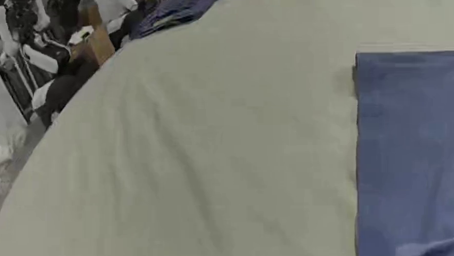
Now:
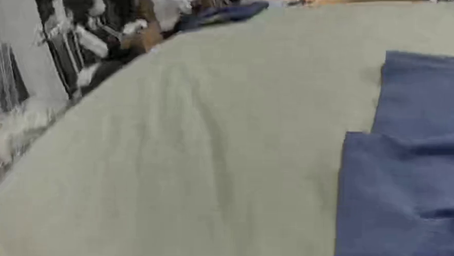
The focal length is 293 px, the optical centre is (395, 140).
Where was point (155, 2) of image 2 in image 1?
[99, 3]
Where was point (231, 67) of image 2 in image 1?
[192, 84]
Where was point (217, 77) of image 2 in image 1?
[178, 98]
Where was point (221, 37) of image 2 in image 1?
[174, 44]
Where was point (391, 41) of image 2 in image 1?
[358, 36]
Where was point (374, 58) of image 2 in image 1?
[343, 58]
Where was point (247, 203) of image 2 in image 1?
[249, 255]
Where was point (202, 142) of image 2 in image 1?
[181, 185]
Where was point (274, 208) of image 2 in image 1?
out of view
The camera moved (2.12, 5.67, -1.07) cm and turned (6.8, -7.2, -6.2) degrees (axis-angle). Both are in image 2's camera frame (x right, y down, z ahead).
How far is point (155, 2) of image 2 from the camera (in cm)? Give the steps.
Same point in image 1: (99, 3)
Lens distortion: too large to triangulate
Depth ≈ 307.2 cm
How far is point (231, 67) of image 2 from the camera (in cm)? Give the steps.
Same point in image 1: (192, 84)
Lens distortion: too large to triangulate
Depth ≈ 47.5 cm
